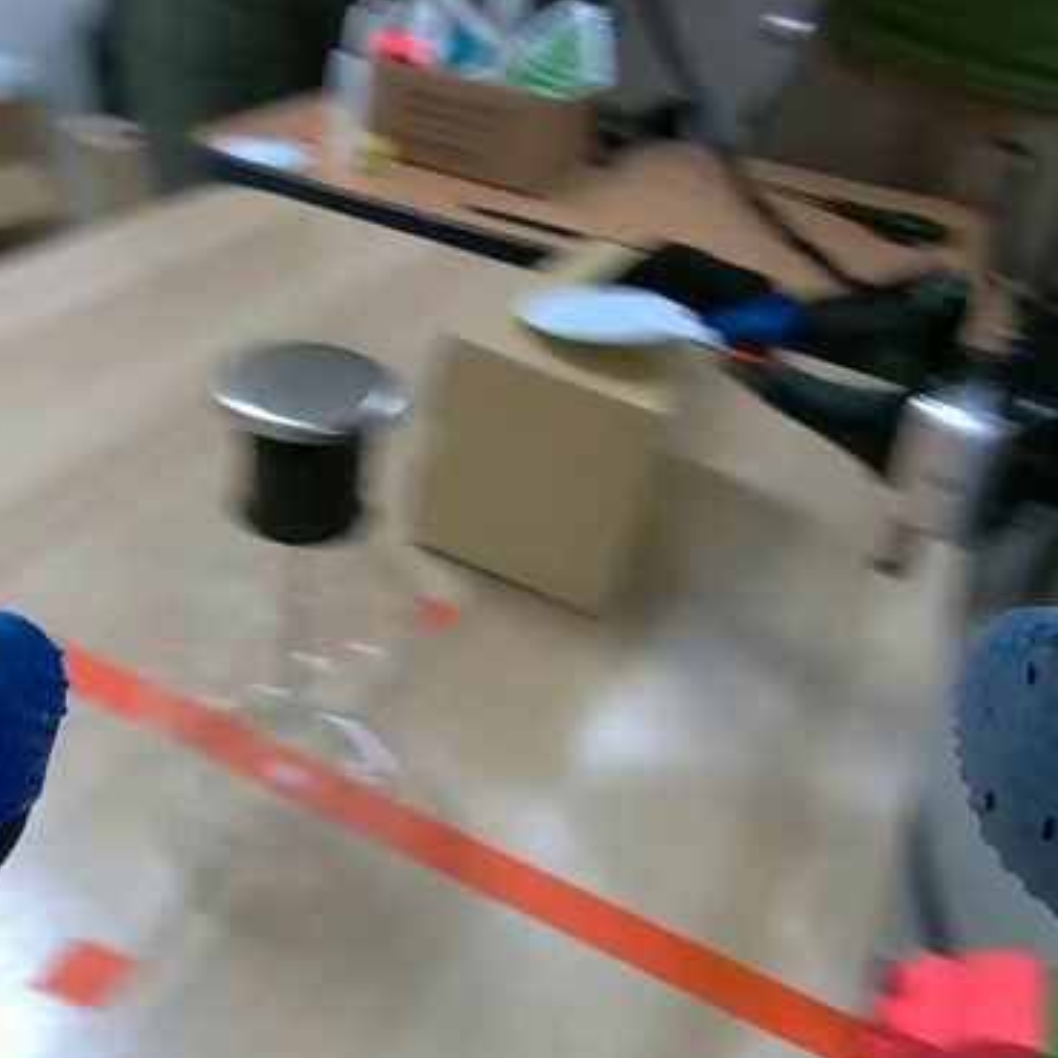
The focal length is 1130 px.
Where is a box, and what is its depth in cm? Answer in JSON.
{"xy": [487, 133], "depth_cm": 95.0}
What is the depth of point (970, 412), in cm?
35.0
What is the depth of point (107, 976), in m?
0.326
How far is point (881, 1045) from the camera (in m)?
0.328
